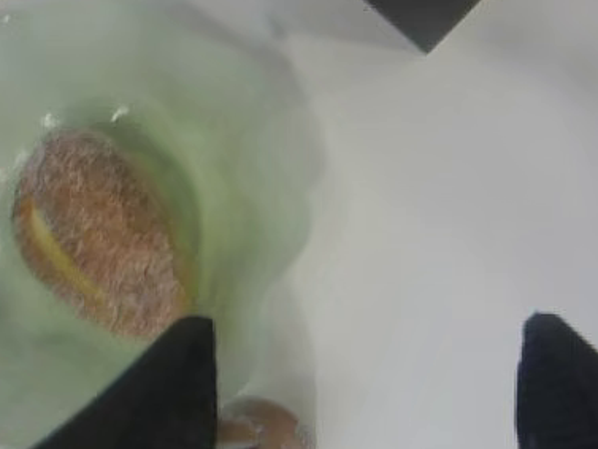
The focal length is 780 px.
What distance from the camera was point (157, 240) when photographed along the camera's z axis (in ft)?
1.162

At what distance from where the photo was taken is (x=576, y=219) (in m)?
0.372

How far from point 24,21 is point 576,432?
0.347 metres

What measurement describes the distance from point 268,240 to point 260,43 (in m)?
0.104

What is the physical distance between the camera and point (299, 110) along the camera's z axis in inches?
15.85

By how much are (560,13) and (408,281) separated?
156 mm

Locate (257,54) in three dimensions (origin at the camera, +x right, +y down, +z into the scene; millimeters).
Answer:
(-22, -90, 409)

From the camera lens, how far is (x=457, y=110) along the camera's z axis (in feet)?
1.269

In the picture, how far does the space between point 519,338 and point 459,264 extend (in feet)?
0.147

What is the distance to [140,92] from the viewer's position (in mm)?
401

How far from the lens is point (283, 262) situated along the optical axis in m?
0.397

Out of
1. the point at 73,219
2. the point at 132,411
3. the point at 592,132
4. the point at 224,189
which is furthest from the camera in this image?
the point at 224,189

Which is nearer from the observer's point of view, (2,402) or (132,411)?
(132,411)

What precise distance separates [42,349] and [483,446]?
22.4 centimetres

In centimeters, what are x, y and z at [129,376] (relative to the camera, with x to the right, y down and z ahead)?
(-2.1, 1.9, 10.1)

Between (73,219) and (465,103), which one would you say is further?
(465,103)

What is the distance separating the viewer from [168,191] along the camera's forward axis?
0.403 meters

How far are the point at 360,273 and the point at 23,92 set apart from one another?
19.2cm

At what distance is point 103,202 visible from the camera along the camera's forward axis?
347 millimetres

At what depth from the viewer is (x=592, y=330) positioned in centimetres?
36.7

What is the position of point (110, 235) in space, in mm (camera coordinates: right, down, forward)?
(-81, 4, 345)

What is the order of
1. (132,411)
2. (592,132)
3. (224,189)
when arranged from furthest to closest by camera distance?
(224,189), (592,132), (132,411)
